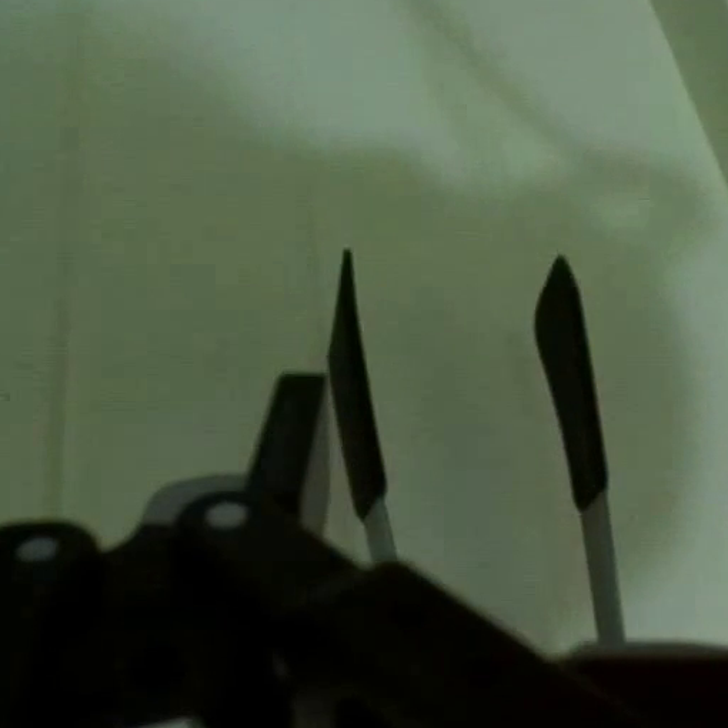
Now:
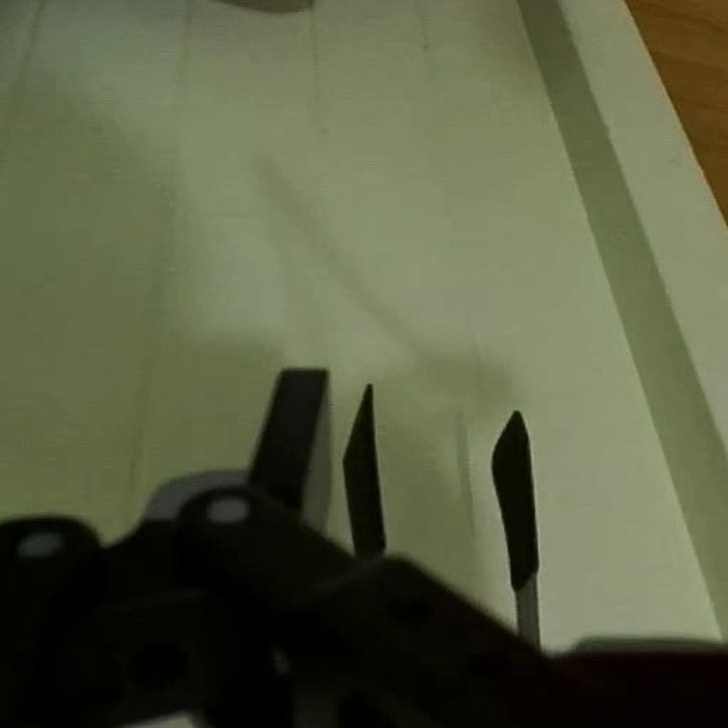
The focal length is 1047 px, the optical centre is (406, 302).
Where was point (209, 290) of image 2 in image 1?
[139, 130]
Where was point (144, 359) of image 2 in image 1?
[58, 236]
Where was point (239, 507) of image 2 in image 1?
on the gripper
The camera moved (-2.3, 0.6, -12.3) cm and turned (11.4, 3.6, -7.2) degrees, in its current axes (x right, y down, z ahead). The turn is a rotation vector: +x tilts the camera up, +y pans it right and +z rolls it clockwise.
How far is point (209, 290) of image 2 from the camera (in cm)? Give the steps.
Same point in image 1: (139, 130)
Lens distortion: small
Without the rotation = (139, 130) rotated by (-11.4, -3.6, 7.2) degrees = (83, 302)
Disparity in x = 83 - 209 = -126 px
Pixels from centre = 83 - 406 = -323 px
Depth = (focal length * move right - pixels from centre * move ahead) / disparity = (1047 * (-2.3) - (-323) * (-12.3)) / (-126) = (-2408.1 - 3972.9) / (-126) = -6381 / (-126) = 50.6 cm
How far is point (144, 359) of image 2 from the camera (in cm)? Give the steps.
Same point in image 1: (58, 236)
Lens distortion: small
Without the rotation = (58, 236) rotated by (-11.4, -3.6, 7.2) degrees = (-20, 397)
Disparity in x = -20 - 144 = -164 px
Pixels from centre = -20 - 406 = -426 px
Depth = (focal length * move right - pixels from centre * move ahead) / disparity = (1047 * (-2.3) - (-426) * (-12.3)) / (-164) = (-2408.1 - 5239.8) / (-164) = -7647.9 / (-164) = 46.6 cm
